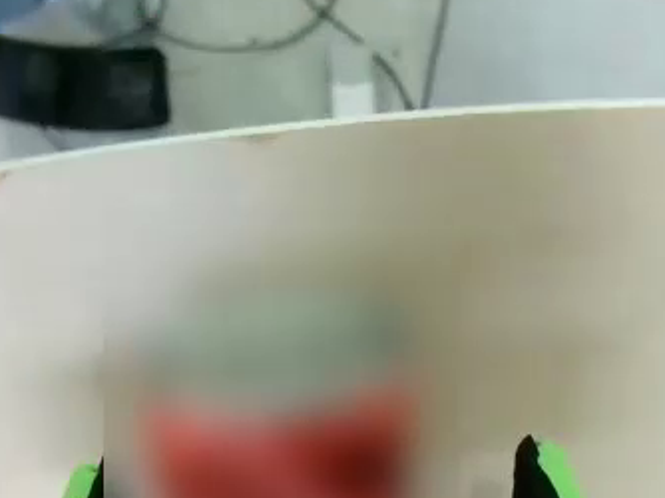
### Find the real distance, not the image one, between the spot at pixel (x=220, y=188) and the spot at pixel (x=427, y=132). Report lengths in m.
They're about 0.038 meters apart.

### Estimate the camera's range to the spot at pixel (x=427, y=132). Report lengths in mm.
Looks like 125 millimeters.

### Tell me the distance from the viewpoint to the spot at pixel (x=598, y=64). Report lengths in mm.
The depth is 941 millimeters.

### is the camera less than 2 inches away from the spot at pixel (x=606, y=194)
no

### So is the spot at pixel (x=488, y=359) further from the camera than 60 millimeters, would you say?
yes

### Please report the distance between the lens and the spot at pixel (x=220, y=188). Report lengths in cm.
Looks like 12.6 centimeters.

